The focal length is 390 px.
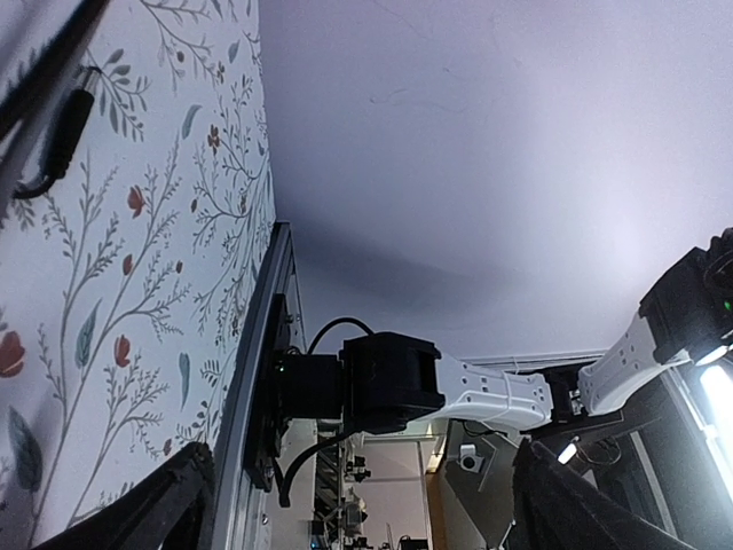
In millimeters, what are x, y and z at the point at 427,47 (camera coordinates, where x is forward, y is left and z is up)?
(368, -69, 237)

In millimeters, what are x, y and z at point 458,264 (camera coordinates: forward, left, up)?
(554, -139, 8)

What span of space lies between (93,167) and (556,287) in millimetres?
635

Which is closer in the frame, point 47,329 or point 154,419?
point 47,329

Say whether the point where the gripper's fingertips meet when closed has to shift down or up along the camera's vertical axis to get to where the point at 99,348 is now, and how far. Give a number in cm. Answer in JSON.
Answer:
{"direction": "up", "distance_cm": 2.5}

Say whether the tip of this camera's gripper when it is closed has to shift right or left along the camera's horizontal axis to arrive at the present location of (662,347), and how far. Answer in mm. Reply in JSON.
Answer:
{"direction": "right", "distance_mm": 262}

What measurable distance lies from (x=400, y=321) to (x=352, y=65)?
15.57 inches

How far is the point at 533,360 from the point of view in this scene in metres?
0.693

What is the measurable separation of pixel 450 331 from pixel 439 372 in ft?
1.007

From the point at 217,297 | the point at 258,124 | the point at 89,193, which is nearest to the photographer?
the point at 89,193

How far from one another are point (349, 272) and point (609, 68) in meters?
0.450

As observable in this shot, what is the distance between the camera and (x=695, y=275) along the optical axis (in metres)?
0.234

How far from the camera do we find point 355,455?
3.310m

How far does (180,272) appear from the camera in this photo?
177 millimetres

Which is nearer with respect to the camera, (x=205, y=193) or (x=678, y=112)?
(x=205, y=193)

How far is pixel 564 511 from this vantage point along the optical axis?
0.064 metres

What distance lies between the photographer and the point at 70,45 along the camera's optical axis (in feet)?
0.243

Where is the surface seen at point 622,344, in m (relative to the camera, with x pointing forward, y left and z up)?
(0.344, -0.273, -0.079)

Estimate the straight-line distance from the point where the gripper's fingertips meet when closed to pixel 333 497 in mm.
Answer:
3231

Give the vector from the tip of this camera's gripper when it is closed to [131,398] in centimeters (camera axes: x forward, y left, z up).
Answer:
(3.1, 8.8, 0.3)

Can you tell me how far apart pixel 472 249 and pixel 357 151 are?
0.708 ft

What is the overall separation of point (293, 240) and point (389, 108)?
0.218 metres

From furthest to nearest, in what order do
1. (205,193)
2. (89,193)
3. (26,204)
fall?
(205,193) > (89,193) > (26,204)

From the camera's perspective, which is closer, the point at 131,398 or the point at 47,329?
the point at 47,329

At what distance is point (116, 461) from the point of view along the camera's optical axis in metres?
0.108

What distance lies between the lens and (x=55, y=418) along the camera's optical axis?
8.1cm

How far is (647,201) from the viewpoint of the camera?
48.6 cm
